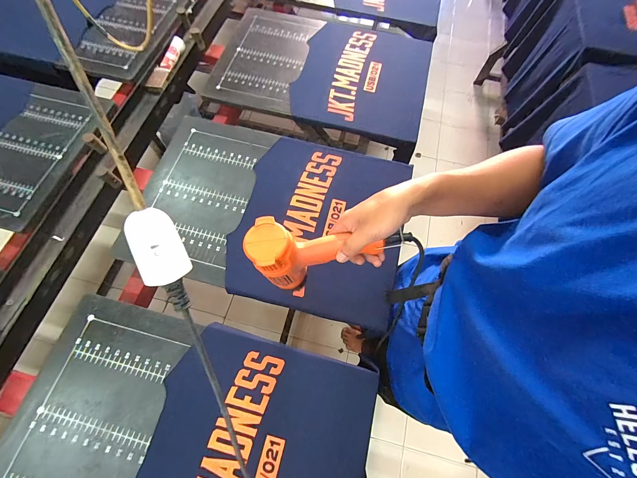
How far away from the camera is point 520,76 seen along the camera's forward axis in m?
1.234

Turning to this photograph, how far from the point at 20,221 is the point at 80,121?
0.972ft

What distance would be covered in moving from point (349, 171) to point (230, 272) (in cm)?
36.7

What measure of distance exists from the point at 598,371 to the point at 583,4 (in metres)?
1.389

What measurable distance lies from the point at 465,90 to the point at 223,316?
218.0 cm

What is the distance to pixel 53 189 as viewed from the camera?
2.176ft

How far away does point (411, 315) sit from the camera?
483mm

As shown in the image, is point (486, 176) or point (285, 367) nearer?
point (486, 176)

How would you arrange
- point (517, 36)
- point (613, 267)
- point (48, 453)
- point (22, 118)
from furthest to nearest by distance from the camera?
point (517, 36) → point (22, 118) → point (48, 453) → point (613, 267)

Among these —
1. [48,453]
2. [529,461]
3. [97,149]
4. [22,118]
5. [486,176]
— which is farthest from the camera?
[22,118]

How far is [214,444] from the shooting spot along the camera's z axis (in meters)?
0.478

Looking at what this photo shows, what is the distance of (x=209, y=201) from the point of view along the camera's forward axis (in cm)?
65.1

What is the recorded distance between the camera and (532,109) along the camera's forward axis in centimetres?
112.5

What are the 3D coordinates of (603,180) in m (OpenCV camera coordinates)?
(0.229, -0.047, 0.226)

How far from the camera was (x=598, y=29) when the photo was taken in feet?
2.998

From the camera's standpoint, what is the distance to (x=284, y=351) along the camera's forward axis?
1.743 feet

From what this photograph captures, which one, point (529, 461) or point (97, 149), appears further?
point (97, 149)

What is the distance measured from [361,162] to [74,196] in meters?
0.685

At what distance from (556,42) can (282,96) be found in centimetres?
107.1

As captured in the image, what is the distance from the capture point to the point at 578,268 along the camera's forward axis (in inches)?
8.59

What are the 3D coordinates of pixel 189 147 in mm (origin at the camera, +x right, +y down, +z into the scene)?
(-327, -231, 710)

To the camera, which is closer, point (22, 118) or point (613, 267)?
point (613, 267)

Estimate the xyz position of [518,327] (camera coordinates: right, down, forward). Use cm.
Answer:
(18.4, 8.2, 25.8)
